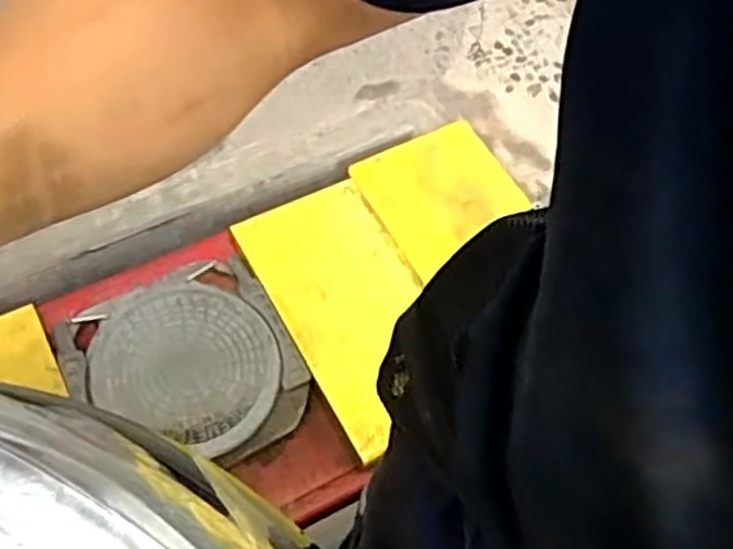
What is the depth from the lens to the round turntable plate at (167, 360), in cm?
143.1
